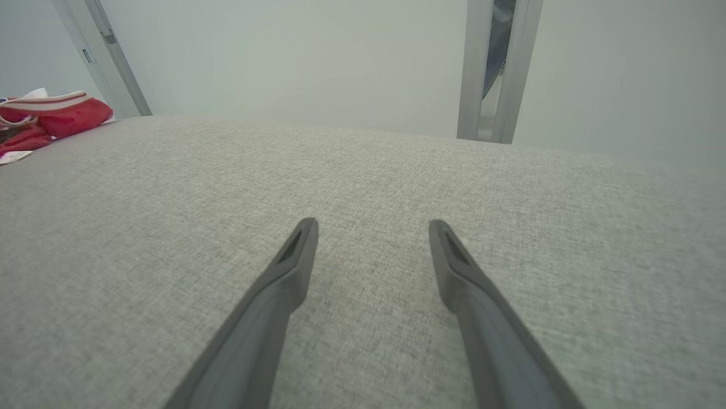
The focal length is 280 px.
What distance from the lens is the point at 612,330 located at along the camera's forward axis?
0.085 meters

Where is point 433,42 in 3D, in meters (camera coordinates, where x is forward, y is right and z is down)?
(0.448, 0.113, -0.263)

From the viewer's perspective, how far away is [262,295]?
7.3 cm

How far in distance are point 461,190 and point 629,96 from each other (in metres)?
0.415

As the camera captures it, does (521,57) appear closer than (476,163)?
No

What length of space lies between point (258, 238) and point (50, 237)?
129mm

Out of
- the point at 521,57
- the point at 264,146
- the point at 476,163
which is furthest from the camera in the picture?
the point at 521,57

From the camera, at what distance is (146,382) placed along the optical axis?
3.30 inches

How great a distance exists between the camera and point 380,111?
0.555 meters

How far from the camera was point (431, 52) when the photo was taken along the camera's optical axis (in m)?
0.457

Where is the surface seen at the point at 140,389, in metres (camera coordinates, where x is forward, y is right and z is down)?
(0.082, -0.068, 0.056)

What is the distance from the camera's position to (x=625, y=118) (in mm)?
393

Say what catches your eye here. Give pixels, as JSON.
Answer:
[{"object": "bunched garment", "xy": [62, 111]}]

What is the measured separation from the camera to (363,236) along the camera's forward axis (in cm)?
12.6

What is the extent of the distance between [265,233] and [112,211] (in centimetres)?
10.8

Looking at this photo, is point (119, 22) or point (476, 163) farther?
point (119, 22)

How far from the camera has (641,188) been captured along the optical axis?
147 mm

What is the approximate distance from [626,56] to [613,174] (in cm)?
33.2
